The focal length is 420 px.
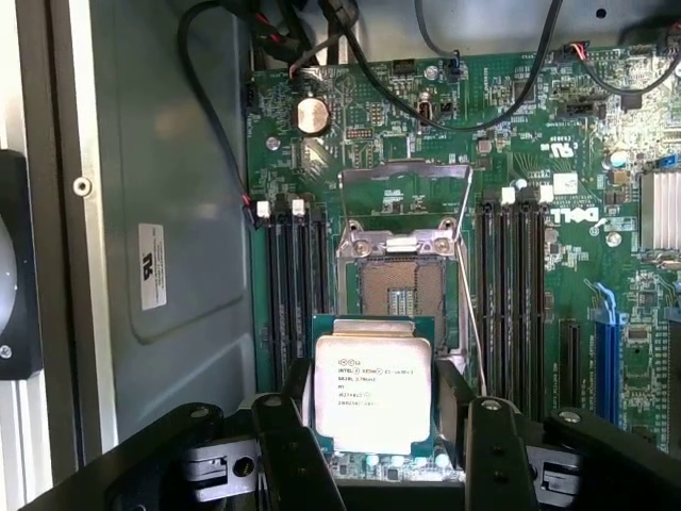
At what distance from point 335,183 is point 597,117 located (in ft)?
0.501

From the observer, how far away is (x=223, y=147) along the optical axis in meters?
0.221

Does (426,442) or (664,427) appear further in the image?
(664,427)

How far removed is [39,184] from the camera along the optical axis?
0.105m

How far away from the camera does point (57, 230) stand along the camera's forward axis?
10.5cm

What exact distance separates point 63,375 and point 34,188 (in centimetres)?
4.8

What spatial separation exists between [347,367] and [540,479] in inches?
2.53

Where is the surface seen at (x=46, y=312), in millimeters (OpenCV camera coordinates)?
(-76, 13, 107)

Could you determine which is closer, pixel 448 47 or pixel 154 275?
pixel 154 275

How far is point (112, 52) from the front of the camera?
128mm

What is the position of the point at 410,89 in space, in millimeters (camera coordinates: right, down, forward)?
(41, -99, 243)

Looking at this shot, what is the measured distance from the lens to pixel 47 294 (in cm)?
10.6

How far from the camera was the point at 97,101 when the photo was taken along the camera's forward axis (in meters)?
0.105

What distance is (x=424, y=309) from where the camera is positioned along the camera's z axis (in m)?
0.247

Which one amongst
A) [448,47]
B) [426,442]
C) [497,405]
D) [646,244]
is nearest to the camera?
[497,405]

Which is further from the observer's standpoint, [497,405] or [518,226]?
[518,226]

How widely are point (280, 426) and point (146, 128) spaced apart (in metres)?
0.115

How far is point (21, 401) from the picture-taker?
1.000 ft

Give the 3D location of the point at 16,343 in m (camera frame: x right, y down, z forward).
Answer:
(-0.226, 0.058, 0.290)

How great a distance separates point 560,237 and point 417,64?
0.426ft

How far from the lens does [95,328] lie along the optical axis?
10.7cm

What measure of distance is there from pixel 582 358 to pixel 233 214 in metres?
0.219

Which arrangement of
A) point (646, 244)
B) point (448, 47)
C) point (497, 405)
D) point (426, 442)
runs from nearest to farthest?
point (497, 405)
point (426, 442)
point (646, 244)
point (448, 47)
